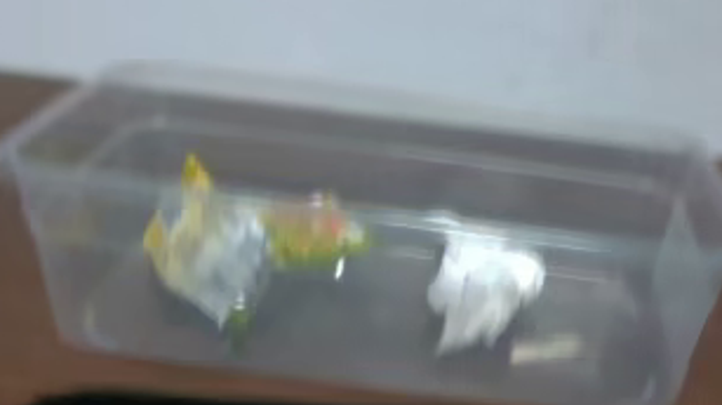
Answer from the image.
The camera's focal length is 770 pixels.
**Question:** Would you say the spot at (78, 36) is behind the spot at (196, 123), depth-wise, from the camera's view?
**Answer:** Yes.

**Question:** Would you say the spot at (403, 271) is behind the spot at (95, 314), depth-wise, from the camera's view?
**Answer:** No.

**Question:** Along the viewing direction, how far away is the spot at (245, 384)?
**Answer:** About 0.364 meters.

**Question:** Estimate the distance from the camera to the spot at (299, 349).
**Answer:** About 0.355 meters.

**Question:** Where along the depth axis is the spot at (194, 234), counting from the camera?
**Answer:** About 0.327 meters.

